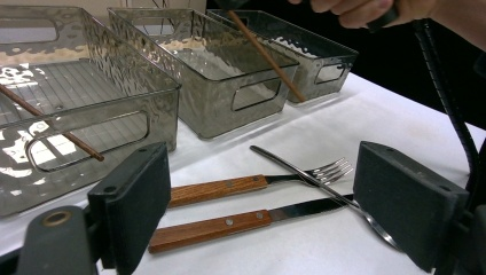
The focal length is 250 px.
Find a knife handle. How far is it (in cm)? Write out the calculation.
Pixel: (179, 236)
Edge pixels: (206, 220), (210, 239)
Span in the image = √((210 - 206)² + (239 - 220)²) = 19 px
Actual span ≈ 1.5 cm
Depth = focal length × actual span / span in the image = 250 × 1.5 / 19 = 19.7 cm
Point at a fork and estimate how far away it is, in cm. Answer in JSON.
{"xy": [191, 194], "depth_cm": 21.4}
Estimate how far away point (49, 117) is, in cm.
15.8
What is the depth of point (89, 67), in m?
0.37
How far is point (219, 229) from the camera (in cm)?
19.3
